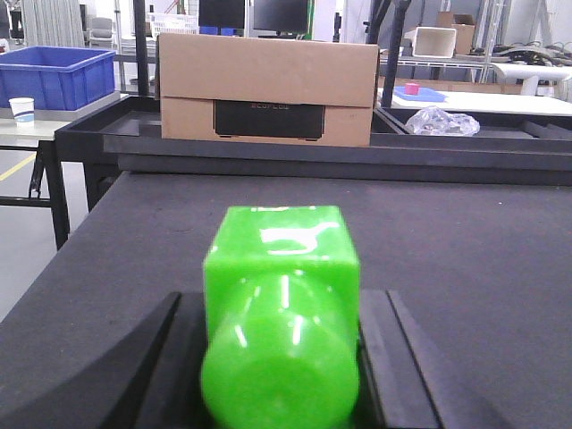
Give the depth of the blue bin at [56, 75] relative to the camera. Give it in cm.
approximately 137.5cm
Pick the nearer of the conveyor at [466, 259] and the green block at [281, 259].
the green block
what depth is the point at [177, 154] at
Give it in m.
approximately 0.930m
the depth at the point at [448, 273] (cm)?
approximately 65.5cm
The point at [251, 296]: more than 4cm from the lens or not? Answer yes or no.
yes
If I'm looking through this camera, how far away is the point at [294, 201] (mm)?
approximately 861mm
